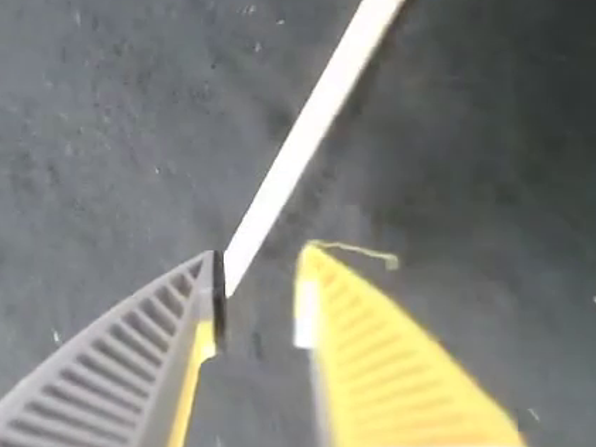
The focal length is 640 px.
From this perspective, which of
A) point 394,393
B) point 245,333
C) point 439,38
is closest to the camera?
point 394,393

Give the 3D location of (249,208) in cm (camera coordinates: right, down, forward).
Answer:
(-1.3, -0.4, 17.0)

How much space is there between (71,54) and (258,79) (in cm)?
6.1

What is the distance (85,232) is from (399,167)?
10.6 centimetres

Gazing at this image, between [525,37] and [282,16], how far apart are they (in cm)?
5.3

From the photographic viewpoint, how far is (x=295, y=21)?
0.14 metres

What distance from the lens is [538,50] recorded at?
12.7cm

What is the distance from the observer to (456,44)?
5.22 inches

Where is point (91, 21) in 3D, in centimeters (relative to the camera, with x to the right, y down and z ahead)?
(-5.7, -5.5, 17.0)

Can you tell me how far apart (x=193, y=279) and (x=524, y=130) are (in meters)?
0.07

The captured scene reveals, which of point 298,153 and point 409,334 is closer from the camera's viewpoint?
point 409,334

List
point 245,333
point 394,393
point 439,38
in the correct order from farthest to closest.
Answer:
1. point 245,333
2. point 439,38
3. point 394,393

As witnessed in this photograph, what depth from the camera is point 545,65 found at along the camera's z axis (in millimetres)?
127

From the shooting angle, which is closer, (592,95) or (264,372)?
(592,95)

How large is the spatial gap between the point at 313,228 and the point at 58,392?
0.277ft

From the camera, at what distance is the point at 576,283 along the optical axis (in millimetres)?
141

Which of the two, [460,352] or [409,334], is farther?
[460,352]

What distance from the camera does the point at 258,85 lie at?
15.5cm

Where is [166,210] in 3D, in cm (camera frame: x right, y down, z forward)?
(-3.8, -0.4, 18.3)

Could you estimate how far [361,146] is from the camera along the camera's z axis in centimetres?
15.0

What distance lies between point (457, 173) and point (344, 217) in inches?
1.18

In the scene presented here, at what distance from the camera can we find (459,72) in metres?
0.14

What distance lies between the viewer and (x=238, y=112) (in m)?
0.16
